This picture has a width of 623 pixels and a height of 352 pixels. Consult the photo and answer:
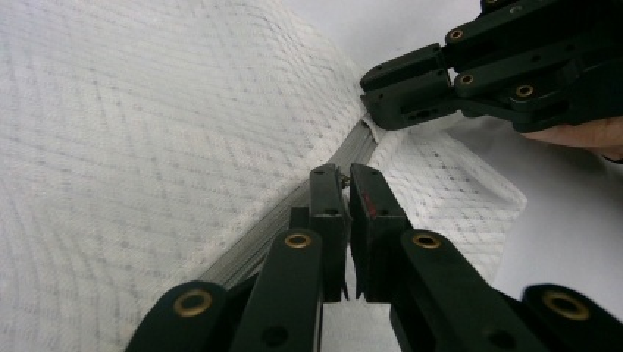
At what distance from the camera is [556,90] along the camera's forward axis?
0.11 m

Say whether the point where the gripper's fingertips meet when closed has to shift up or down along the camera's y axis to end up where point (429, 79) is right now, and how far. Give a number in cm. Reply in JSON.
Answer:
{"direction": "up", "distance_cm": 4.8}

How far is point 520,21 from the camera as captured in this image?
0.13m

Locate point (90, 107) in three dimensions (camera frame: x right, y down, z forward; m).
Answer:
(-0.093, -0.029, 0.134)

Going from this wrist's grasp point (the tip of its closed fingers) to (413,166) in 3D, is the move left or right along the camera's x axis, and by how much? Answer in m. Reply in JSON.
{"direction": "right", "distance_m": 0.042}

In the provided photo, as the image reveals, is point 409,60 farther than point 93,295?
Yes

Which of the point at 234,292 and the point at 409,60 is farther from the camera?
the point at 409,60

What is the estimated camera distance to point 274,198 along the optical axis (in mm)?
124

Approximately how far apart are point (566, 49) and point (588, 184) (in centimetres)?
11.7

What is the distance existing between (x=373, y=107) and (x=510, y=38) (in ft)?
0.21

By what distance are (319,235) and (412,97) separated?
0.10 metres

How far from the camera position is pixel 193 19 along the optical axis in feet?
0.55

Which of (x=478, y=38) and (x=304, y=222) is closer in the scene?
(x=304, y=222)

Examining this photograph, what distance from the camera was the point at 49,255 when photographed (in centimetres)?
10.8

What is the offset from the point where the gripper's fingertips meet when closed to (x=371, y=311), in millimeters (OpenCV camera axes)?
(14, 48, 15)

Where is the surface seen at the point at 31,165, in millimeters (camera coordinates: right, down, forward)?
(-104, -4, 118)

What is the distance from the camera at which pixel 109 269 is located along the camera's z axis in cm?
11.0

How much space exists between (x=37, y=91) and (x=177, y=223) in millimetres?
84

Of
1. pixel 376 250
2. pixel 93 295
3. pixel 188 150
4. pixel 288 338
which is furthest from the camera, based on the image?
pixel 188 150

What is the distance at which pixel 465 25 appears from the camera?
14.4 centimetres

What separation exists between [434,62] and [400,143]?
0.136ft

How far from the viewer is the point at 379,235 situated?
74mm

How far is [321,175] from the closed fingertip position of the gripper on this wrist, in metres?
0.02

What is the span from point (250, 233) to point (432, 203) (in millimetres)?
91

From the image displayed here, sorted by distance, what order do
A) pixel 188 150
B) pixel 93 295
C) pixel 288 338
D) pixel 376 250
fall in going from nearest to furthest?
pixel 288 338, pixel 376 250, pixel 93 295, pixel 188 150

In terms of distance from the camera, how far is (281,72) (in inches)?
6.44

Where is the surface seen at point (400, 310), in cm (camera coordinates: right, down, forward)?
(2.0, 3.0, 7.1)
